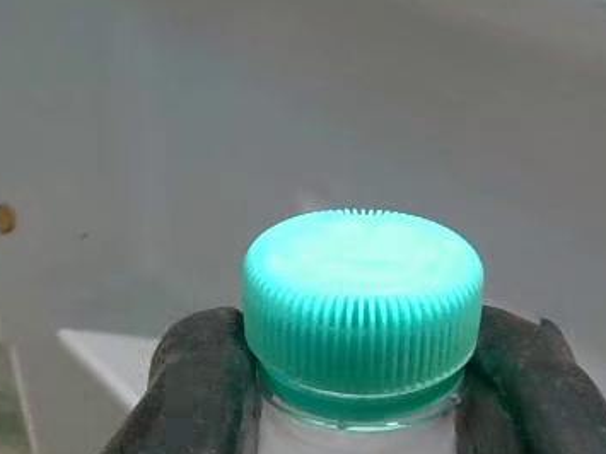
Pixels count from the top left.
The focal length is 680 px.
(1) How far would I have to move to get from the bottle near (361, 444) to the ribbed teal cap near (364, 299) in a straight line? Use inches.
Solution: Estimated: 0.8 inches.
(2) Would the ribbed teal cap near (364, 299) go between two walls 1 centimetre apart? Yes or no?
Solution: No.
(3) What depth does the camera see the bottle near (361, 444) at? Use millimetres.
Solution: Somewhere near 83 millimetres.
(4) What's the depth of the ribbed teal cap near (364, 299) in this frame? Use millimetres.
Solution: 73 millimetres.
